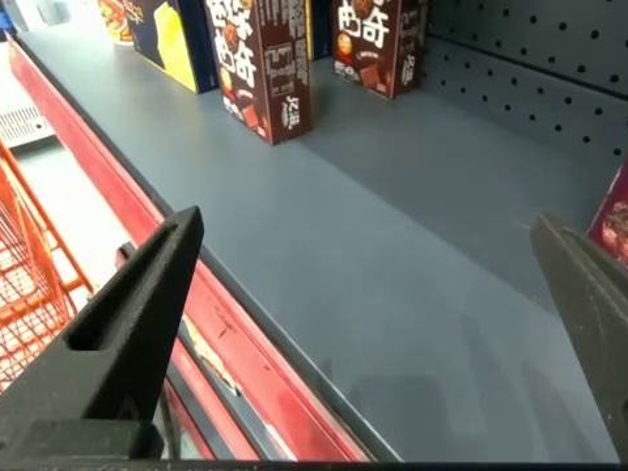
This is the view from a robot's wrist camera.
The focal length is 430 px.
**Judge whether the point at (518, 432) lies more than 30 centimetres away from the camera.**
no

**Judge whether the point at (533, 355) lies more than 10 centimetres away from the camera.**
yes

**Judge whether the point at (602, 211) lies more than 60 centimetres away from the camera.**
no

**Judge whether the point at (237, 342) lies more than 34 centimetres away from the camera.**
no

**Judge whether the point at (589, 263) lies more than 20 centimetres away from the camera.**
no

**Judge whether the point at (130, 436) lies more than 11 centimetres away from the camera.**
no

